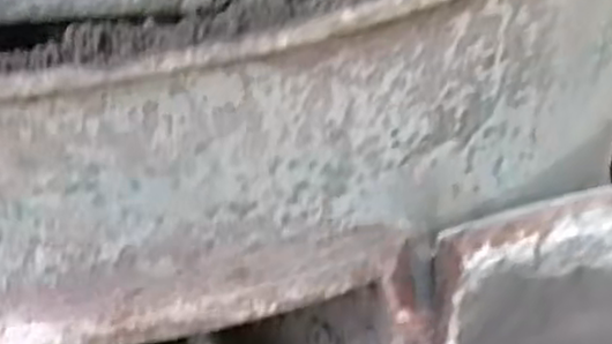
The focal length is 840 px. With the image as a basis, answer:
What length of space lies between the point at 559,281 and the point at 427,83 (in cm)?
29.9

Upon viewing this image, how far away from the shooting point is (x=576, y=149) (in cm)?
98.2

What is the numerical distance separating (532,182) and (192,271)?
15.37 inches

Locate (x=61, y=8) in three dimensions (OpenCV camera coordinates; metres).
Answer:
(-0.298, -0.199, 1.013)

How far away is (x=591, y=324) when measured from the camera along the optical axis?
96.0 cm

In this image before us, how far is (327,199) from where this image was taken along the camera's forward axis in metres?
0.75

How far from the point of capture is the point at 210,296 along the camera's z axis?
772 mm

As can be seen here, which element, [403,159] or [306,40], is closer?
[306,40]

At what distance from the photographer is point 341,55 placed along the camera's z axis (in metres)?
0.68

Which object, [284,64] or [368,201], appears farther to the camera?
[368,201]

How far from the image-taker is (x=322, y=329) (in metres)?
1.00

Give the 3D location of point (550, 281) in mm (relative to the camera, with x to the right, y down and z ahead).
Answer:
(257, 116, 901)

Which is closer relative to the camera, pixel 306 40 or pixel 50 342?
pixel 306 40

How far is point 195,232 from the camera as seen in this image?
28.56 inches

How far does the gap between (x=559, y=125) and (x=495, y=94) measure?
13.8 centimetres

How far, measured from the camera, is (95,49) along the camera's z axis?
59.5 centimetres

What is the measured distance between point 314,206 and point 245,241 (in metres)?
0.07

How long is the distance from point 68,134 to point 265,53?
0.17 m

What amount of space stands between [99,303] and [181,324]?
0.08 meters

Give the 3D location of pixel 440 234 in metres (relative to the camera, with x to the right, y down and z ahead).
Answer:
(0.131, 0.062, 0.831)

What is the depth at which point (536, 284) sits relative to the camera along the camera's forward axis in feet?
2.95
